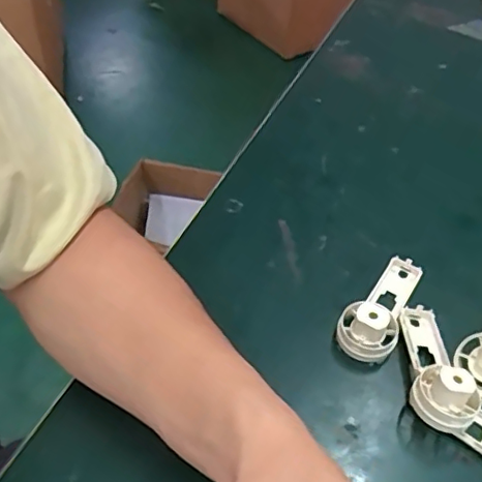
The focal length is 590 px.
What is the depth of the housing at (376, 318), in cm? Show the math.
Edge pixels: (396, 256), (357, 361)
Physical span ≈ 7.8 cm
Apparent span = √((396 − 357)² + (361 − 256)²) = 112 px
Depth = focal length × physical span ÷ apparent span = 590 × 7.8 ÷ 112 = 41.1 cm
